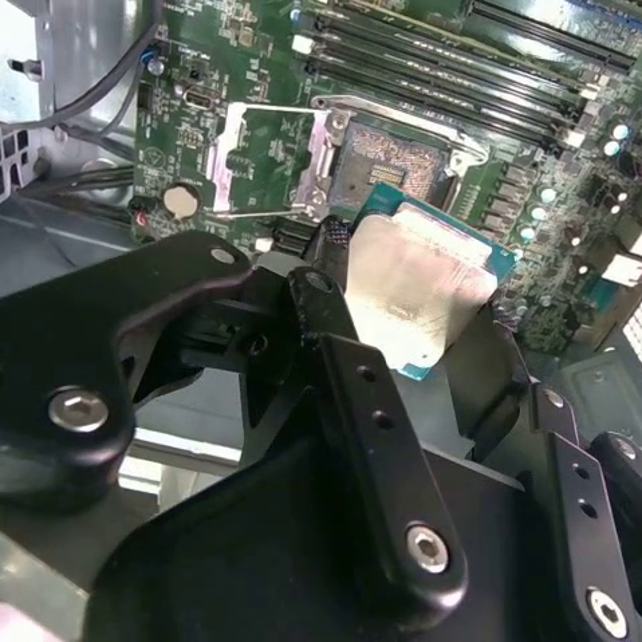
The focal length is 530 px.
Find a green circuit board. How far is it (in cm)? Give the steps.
Position in the image: (597, 69)
Opposite edges: (156, 55), (638, 195)
Span in the image = sqrt((638 - 156)^2 + (195 - 55)^2) = 502 px
True span: about 27.8 cm
Distance from the camera = focal length * true span / span in the image = 530 * 27.8 / 502 = 29.4 cm
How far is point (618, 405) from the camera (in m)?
0.29
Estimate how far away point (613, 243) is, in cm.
31.5
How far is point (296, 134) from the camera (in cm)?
29.7
